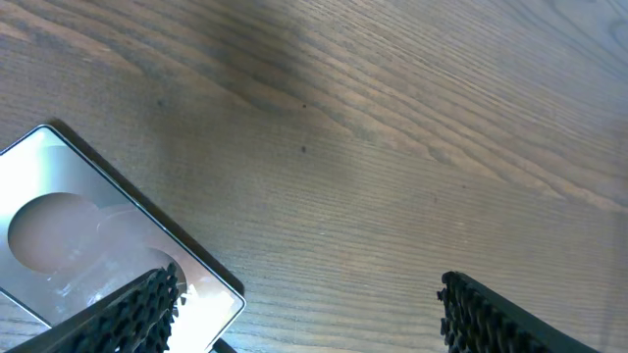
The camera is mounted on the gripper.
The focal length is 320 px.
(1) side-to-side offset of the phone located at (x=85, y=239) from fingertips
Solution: Roughly 13.4 centimeters left.
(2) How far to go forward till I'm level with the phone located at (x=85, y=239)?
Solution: Still 7.9 centimeters.
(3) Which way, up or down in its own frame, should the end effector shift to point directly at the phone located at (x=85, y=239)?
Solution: The gripper should go down.
